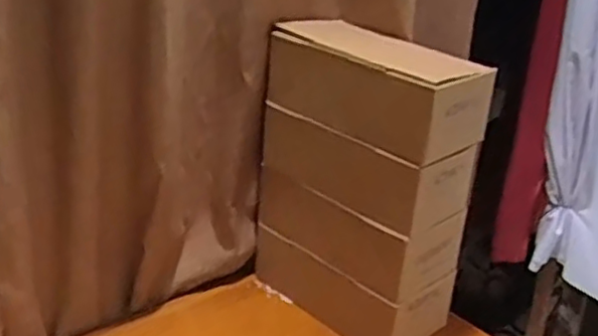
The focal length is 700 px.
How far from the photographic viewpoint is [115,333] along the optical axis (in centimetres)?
93.0

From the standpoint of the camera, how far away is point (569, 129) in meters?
1.07

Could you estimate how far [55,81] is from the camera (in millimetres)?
762

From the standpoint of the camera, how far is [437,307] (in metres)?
0.94

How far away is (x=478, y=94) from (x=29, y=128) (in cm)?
50.2

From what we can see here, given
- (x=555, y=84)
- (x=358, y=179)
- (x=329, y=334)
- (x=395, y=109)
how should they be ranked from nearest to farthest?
(x=395, y=109), (x=358, y=179), (x=329, y=334), (x=555, y=84)

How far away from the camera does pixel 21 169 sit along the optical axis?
2.555ft

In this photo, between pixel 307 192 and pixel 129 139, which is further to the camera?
pixel 307 192

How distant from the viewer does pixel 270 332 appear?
37.15 inches

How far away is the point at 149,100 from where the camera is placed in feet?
2.67

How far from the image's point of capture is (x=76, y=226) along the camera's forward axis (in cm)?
85.9

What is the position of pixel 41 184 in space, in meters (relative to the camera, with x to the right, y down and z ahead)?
(-0.292, 0.019, 0.806)

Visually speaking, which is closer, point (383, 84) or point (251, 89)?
point (383, 84)

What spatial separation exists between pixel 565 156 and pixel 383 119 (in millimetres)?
443

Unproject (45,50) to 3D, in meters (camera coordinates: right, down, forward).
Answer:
(-0.265, -0.123, 0.742)

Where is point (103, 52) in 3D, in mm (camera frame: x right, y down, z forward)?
(-211, -125, 763)

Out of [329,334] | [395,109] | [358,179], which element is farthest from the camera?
[329,334]

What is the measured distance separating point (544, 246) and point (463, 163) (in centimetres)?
39.1

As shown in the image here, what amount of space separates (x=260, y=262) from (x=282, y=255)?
0.187ft

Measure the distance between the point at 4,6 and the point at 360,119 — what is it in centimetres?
39.2

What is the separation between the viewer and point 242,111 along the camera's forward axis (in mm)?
925

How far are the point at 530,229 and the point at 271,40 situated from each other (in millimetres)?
742
